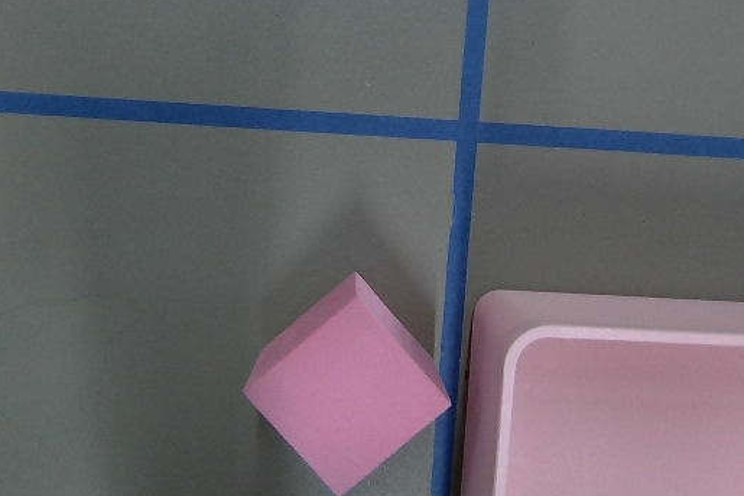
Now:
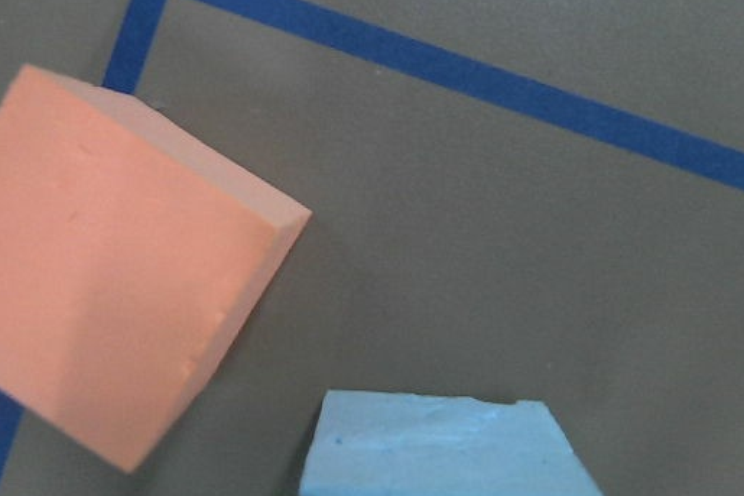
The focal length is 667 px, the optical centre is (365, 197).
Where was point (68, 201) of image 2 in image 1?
out of view
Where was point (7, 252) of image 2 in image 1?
out of view
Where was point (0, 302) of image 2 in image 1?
out of view
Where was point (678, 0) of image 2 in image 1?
out of view
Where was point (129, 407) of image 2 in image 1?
out of view
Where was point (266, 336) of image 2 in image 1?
out of view
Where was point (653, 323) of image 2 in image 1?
out of view
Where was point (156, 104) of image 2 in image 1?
out of view
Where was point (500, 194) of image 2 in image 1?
out of view
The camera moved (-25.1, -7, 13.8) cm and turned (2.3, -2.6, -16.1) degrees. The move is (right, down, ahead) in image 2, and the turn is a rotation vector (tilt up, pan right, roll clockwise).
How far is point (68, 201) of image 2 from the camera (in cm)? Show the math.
Match in image 1: out of view, so can't triangulate
Depth by eye ≈ 13.4 cm
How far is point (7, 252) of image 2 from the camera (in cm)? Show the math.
Match in image 1: out of view, so can't triangulate
Depth by eye ≈ 13.6 cm
